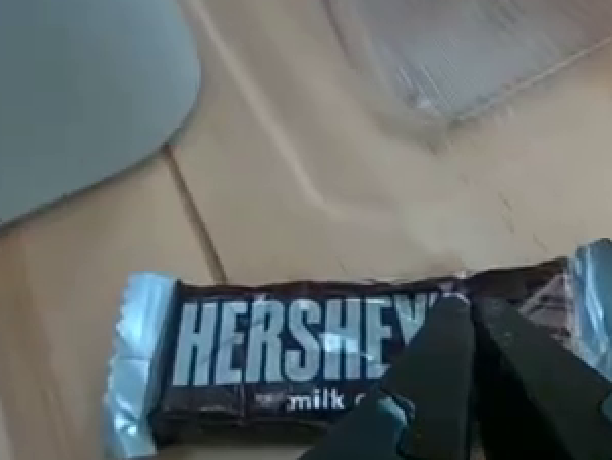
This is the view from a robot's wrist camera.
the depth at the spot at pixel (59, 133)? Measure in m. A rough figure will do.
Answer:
I'd estimate 0.13 meters.
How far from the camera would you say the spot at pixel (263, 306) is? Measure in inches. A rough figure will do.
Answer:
5 inches, roughly.
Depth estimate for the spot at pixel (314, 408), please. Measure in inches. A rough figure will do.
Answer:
4 inches or so.
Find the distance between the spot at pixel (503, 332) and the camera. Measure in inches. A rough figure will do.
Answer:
The spot at pixel (503, 332) sits about 4 inches away.
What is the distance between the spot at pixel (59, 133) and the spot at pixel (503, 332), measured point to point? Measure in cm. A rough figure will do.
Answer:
About 9 centimeters.
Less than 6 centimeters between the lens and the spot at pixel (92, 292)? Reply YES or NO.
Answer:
NO.
